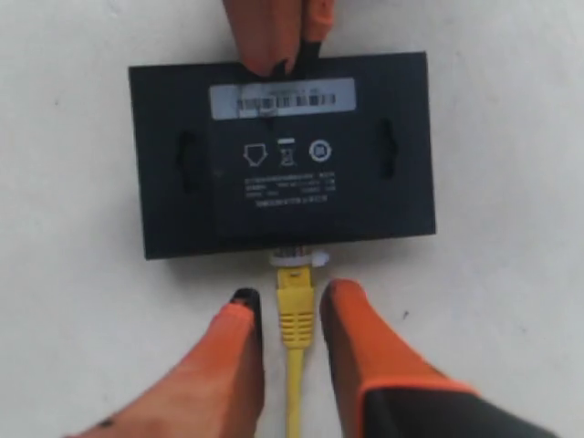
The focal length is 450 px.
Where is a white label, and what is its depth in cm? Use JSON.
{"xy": [298, 98], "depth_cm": 13.1}
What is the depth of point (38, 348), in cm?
15.2
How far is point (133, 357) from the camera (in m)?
0.155
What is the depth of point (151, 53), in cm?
15.1
